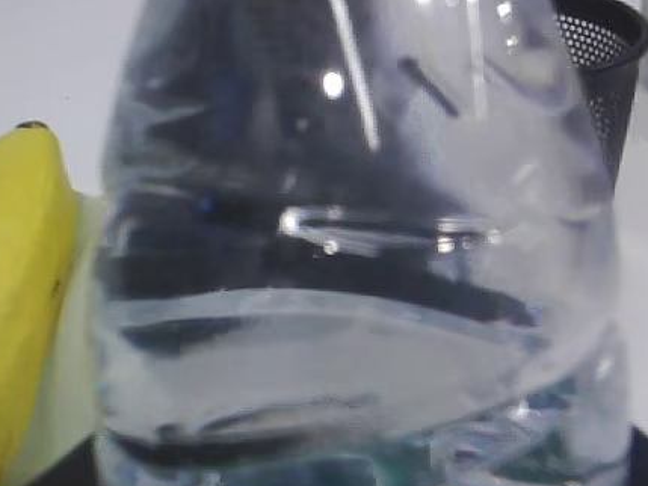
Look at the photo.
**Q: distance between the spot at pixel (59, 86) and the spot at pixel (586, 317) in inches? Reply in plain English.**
Approximately 12.4 inches.

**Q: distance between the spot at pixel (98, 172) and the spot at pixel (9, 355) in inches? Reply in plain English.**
Approximately 6.9 inches.

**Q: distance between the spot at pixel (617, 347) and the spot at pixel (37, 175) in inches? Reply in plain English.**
Approximately 7.1 inches.

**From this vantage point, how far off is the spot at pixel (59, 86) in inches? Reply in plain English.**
I'd say 16.6 inches.

